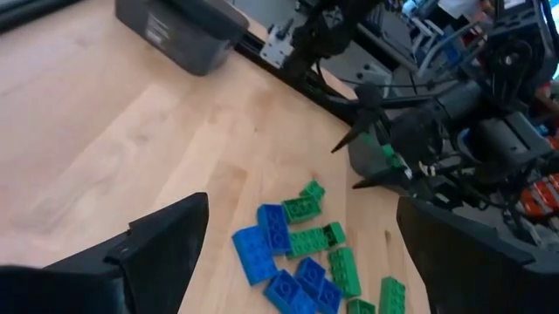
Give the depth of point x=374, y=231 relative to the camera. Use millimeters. 498 mm
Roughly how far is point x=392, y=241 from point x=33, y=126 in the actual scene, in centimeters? 54.3 cm
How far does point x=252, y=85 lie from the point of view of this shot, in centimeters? 54.9 cm
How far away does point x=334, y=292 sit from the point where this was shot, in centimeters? 36.6 cm
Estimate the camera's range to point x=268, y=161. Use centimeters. 45.6 cm
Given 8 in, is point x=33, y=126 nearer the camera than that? no
